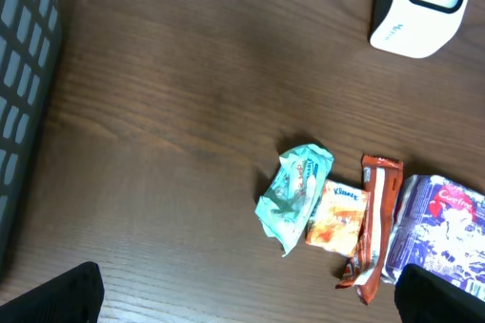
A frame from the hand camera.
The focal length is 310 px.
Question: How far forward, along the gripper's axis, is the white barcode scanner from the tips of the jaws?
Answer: approximately 31.2 cm

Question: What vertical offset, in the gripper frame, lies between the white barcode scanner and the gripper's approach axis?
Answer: 7.0 cm up

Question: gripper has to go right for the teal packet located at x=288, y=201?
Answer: yes

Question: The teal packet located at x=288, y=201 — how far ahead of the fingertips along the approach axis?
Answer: approximately 20.0 cm

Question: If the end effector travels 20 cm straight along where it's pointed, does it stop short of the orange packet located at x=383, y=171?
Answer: yes

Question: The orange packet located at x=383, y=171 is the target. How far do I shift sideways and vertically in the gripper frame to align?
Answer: 15.7 cm to the right, then 8.3 cm down

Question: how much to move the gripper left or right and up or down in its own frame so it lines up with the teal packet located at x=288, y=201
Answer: 4.2 cm to the right, then 9.3 cm down

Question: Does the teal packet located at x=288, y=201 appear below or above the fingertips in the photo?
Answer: above

